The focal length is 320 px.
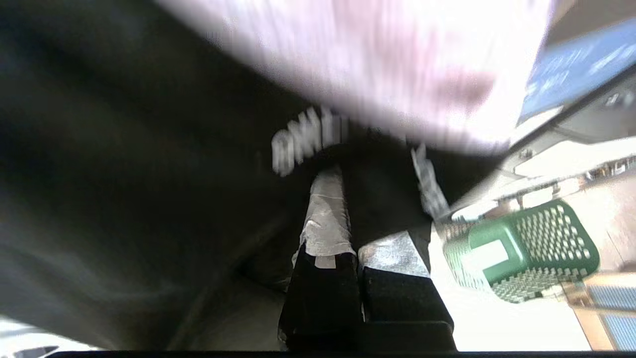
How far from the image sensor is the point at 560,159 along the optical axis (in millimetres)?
420

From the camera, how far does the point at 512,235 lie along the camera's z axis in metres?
1.277

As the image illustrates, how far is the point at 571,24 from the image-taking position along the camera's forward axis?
0.356ft

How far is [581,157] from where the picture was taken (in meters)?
0.418

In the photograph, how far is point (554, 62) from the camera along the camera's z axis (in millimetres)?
137

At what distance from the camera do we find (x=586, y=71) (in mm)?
169
